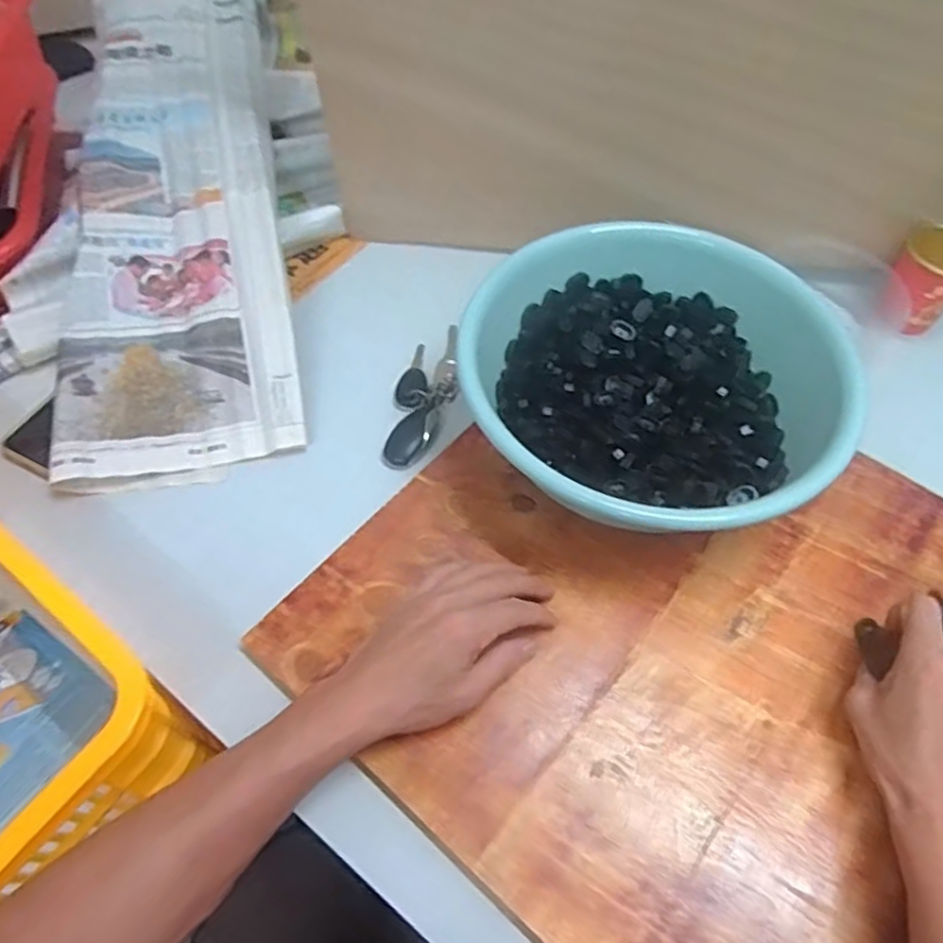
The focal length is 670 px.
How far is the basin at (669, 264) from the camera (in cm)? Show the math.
Opposite edges: (457, 376), (864, 376)
Real span ≈ 33.5 cm
Span in the image = 864 − 457 = 407 px
Depth = focal length × real span ÷ span in the image = 670 × 33.5 ÷ 407 = 55.1 cm
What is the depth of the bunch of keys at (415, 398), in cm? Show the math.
Opposite edges: (456, 325), (390, 467)
Real span ≈ 14.6 cm
Span in the image = √((456 − 390)² + (467 − 325)²) = 157 px
Depth = focal length × real span ÷ span in the image = 670 × 14.6 ÷ 157 = 62.3 cm
